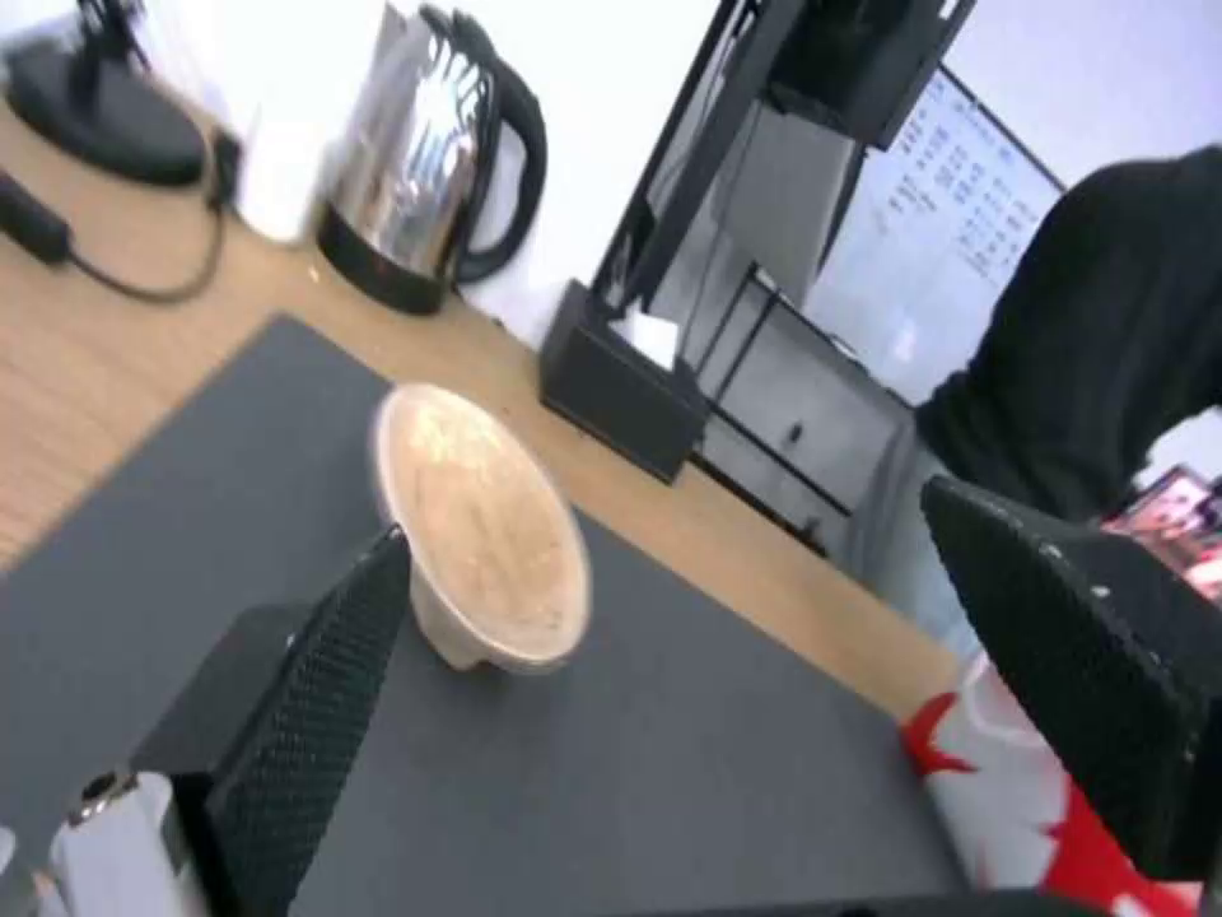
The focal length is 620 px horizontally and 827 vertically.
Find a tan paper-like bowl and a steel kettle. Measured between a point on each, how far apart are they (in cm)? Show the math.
Tan paper-like bowl: pixel (498, 545), depth ≈ 45.5 cm
Steel kettle: pixel (405, 201), depth ≈ 62.7 cm
Gap in the image plane ≈ 27.6 cm
Depth gap = 62.7 - 45.5 = 17.2 cm
Straight-line distance = sqrt(gap in the image plane^2 + depth gap^2) = sqrt(27.6^2 + 17.2^2) = 32.5 cm
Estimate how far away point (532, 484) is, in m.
0.480
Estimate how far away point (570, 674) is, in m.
0.464
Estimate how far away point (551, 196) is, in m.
0.774
